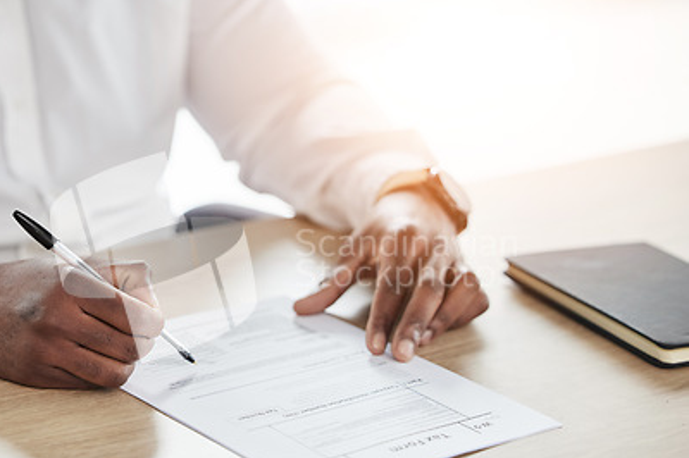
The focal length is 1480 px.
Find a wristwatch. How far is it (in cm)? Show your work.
Pixel: (434, 190)
Edge pixels: (393, 176), (469, 207)
Size in the image = sqrt((469 - 393)**2 + (207 - 176)**2) = 82 px
Actual size ~ 6.2 cm
Distance = focal length * actual size / size in the image = 1480 * 6.2 / 82 = 111.9 cm
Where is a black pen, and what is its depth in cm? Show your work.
Pixel: (83, 266)
Edge pixels: (14, 212), (195, 360)
Size in the image = sqrt((195 - 14)**2 + (360 - 212)**2) = 234 px
Actual size ~ 14.2 cm
Distance = focal length * actual size / size in the image = 1480 * 14.2 / 234 = 89.8 cm
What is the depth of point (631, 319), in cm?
96.1
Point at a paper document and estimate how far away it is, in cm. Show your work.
Pixel: (321, 400)
Edge pixels: (138, 365), (558, 424)
Size in the image = sqrt((558 - 138)**2 + (424 - 365)**2) = 424 px
Actual size ~ 25.3 cm
Distance = focal length * actual size / size in the image = 1480 * 25.3 / 424 = 88.3 cm
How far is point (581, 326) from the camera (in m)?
0.997
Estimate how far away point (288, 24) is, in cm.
134.8
